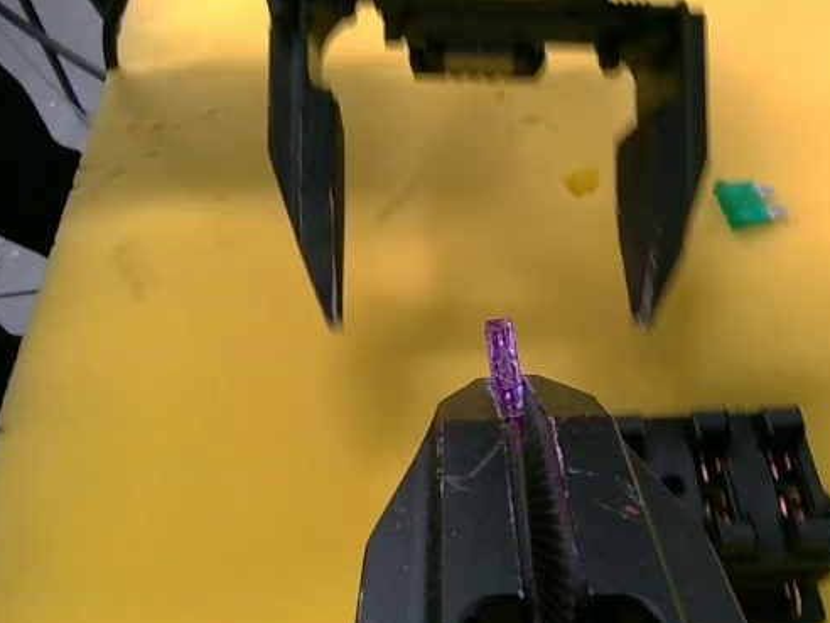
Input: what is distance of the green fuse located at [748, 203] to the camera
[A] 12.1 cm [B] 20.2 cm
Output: [B] 20.2 cm
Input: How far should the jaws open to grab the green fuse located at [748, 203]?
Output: 2.0 cm.
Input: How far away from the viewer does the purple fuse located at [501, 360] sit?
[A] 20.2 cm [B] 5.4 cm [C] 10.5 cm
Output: [C] 10.5 cm
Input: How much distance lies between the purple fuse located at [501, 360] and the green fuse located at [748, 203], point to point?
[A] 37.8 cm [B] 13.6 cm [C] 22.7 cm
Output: [B] 13.6 cm
